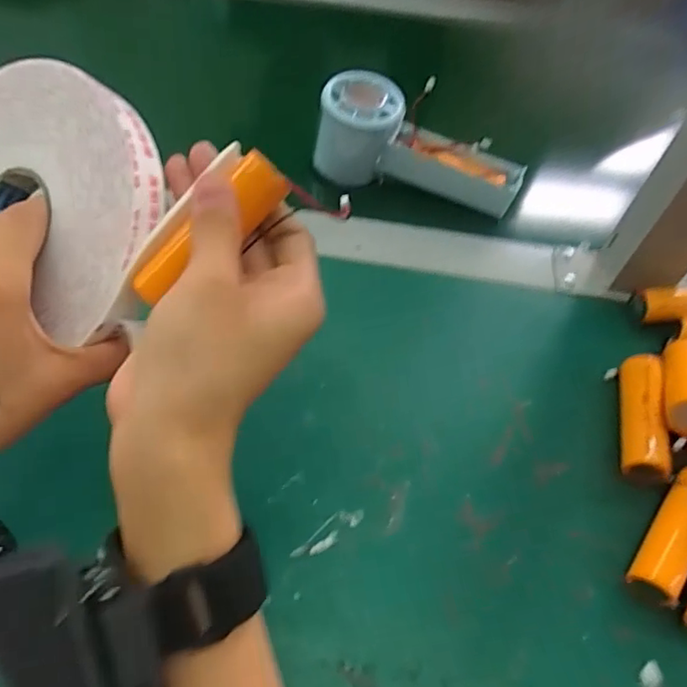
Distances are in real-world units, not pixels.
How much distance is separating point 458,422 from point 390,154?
20.1cm

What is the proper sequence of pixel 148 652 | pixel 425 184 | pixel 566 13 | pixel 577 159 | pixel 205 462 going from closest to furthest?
pixel 148 652, pixel 205 462, pixel 425 184, pixel 566 13, pixel 577 159

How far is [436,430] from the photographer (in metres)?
0.340

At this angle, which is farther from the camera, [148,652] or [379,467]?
[379,467]

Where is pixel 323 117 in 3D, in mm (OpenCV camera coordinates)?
(-15, -156, 416)

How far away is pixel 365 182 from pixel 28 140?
26.1 cm

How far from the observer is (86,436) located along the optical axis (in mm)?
310

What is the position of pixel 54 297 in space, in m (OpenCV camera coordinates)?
(-0.126, -0.020, 0.248)

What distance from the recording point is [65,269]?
9.72 inches

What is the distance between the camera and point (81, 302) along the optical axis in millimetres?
241

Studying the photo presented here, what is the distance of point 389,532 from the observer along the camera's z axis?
0.303 meters

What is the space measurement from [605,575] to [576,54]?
56.1cm

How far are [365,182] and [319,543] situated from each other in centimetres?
28.0

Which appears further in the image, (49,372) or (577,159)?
(577,159)

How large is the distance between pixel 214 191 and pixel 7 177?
0.113m

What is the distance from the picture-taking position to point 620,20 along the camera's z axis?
628mm

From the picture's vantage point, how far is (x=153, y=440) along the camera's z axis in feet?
0.616

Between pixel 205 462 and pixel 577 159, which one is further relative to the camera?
pixel 577 159

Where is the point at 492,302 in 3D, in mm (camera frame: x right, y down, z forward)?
(95, -26, 395)

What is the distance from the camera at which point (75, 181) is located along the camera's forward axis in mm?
243

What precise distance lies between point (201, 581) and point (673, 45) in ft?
2.349

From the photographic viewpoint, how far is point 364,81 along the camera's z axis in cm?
43.9

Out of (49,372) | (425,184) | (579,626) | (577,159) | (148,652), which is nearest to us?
(148,652)
